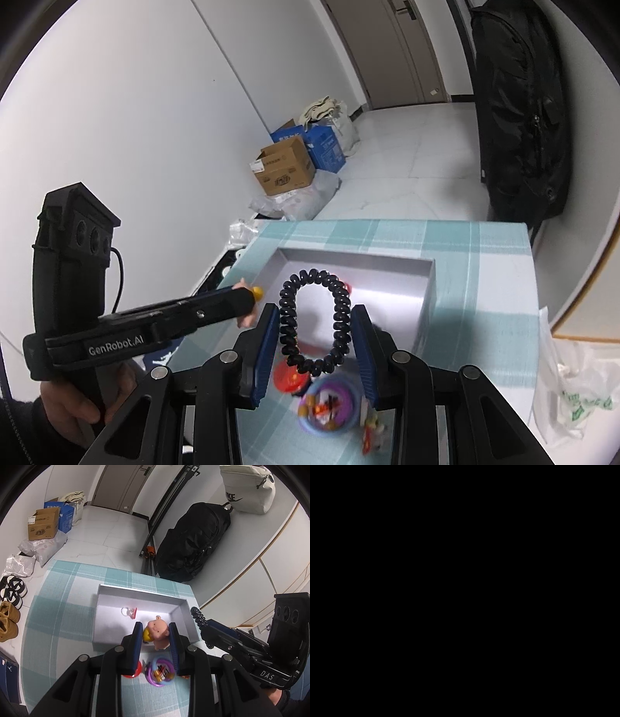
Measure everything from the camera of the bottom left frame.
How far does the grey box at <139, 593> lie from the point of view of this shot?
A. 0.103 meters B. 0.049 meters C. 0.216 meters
C.
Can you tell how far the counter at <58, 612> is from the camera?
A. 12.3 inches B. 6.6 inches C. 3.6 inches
B.
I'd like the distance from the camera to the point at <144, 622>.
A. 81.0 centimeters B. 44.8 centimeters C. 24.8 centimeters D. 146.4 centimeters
C.
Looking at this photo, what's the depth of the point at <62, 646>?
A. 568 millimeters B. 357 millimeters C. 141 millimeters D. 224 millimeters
C.
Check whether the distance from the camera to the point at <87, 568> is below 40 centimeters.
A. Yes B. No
A.
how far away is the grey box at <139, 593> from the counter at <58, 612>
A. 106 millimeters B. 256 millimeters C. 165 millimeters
C.
